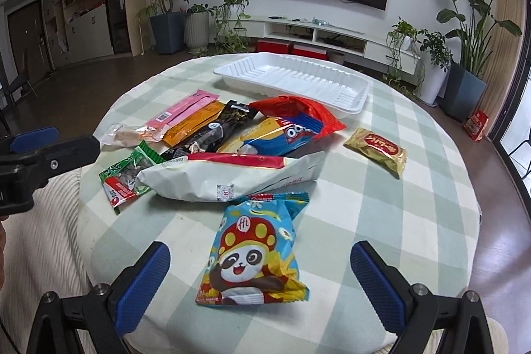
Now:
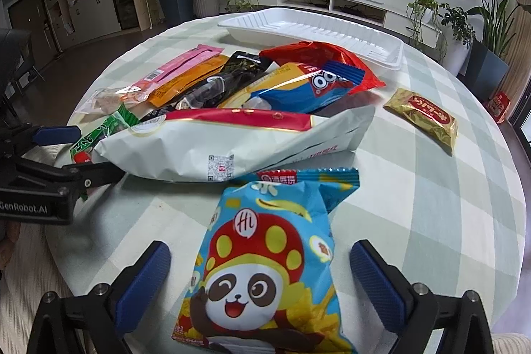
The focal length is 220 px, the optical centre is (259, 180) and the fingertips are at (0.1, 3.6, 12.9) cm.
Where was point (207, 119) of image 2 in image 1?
[215, 160]
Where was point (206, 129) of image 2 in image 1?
[215, 167]
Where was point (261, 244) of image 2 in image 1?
[253, 234]
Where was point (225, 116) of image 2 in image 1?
[227, 159]
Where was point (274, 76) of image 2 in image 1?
[260, 129]
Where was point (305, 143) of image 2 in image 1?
[279, 177]
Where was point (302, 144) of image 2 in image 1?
[277, 178]
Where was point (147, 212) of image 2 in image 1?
[172, 222]
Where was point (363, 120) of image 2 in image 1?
[317, 160]
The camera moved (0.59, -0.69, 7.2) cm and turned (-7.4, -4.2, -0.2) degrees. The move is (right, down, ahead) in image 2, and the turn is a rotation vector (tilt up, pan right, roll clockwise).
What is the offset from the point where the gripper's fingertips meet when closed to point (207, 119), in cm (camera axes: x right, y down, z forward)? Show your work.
In image 1: (215, 160)
Lens distortion: small
With the camera's turn undone = (215, 160) rotated by (7.4, 4.2, 0.2) degrees = (231, 131)
Parallax in x = 231 − 207 = 24 px
Pixels from centre = 231 − 259 = -28 px
Depth = (focal length × move right − pixels from centre × move ahead) / parallax = (220 × 0.59 − (-28) × 7.2) / 24 = (129.8 − (-201.6)) / 24 = 331.4 / 24 = 13.8 cm
Right of the camera ≈ -3.4 cm
Down from the camera ≈ -4.0 cm
From the fingertips = (right, down, depth) − fingertips = (-3.4, -4.0, 13.8) − (0.1, 3.6, 12.9) = (-3.5, -7.6, 0.9) cm
Is that point where the fingertips would close? no
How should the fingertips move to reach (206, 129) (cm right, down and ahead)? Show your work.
In image 1: (215, 167)
Lens distortion: small
With the camera's turn undone = (215, 167) rotated by (7.4, 4.2, 0.2) degrees = (231, 138)
Parallax in x = 231 − 206 = 25 px
Pixels from centre = 231 − 259 = -28 px
Depth = (focal length × move right − pixels from centre × move ahead) / parallax = (220 × 0.59 − (-28) × 7.2) / 25 = (129.8 − (-201.6)) / 25 = 331.4 / 25 = 13.3 cm
Right of the camera ≈ -3.3 cm
Down from the camera ≈ -3.2 cm
From the fingertips = (right, down, depth) − fingertips = (-3.3, -3.2, 13.3) − (0.1, 3.6, 12.9) = (-3.4, -6.8, 0.4) cm
Is that point where the fingertips would close? no
